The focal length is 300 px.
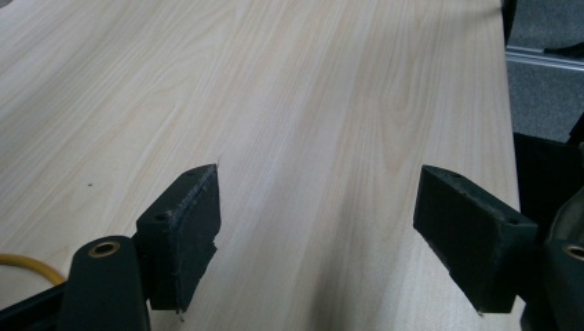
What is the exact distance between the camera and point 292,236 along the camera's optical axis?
163 mm

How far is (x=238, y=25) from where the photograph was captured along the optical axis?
10.69 inches

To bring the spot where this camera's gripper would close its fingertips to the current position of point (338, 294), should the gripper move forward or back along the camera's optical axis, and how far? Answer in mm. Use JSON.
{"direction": "forward", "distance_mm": 32}

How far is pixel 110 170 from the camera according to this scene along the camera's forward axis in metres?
0.194

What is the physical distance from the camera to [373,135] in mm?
196

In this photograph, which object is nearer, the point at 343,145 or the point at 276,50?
the point at 343,145

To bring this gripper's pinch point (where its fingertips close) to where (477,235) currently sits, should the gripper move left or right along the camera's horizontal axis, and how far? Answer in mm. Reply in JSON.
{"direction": "right", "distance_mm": 37}

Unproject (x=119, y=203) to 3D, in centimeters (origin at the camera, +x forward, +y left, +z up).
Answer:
(18.0, 10.5, -2.3)

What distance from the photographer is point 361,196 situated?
17.3 cm

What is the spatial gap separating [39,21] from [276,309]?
36.0 centimetres

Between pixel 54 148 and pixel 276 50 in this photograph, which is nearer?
pixel 54 148

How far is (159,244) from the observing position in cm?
6.8

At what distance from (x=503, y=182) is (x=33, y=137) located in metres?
0.313

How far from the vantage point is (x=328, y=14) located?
27.2cm

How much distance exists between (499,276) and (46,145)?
26.5 centimetres

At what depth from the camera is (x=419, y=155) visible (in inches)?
7.32

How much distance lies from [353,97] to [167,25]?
192mm

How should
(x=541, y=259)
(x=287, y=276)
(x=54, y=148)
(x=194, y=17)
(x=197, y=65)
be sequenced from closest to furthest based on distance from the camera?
(x=541, y=259), (x=287, y=276), (x=54, y=148), (x=197, y=65), (x=194, y=17)

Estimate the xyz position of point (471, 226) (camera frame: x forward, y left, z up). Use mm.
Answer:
(77, -46, -16)

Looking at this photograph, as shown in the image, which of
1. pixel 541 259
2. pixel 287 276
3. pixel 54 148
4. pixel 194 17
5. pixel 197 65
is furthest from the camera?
pixel 194 17

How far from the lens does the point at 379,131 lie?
197 mm

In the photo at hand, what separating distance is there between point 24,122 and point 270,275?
8.73 inches

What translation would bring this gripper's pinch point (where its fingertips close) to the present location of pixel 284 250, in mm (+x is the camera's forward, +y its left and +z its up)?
(46, 14, -38)

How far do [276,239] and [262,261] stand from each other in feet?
0.045

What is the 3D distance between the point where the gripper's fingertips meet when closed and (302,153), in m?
0.080

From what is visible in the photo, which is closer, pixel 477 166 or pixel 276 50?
pixel 477 166

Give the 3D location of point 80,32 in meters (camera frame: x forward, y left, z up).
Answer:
(0.283, 0.202, 0.127)
